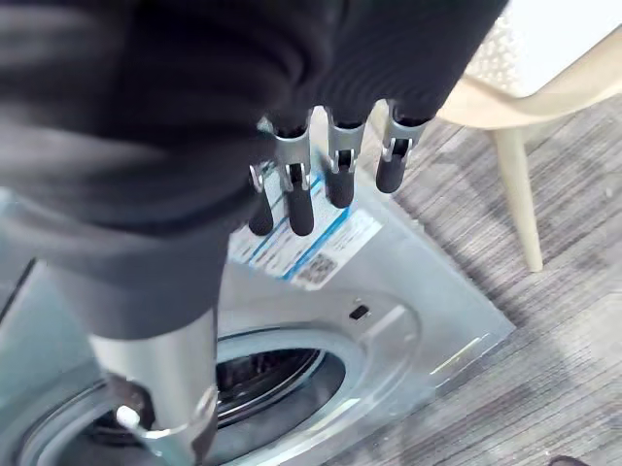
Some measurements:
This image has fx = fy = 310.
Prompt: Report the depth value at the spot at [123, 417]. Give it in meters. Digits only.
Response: 0.077

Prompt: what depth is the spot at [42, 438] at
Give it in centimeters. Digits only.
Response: 23.4

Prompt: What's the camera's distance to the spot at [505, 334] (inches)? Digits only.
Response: 19.0

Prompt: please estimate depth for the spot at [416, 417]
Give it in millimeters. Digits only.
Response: 568

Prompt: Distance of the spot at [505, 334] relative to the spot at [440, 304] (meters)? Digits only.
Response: 0.262

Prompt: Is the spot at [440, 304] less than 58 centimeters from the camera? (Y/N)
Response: Y

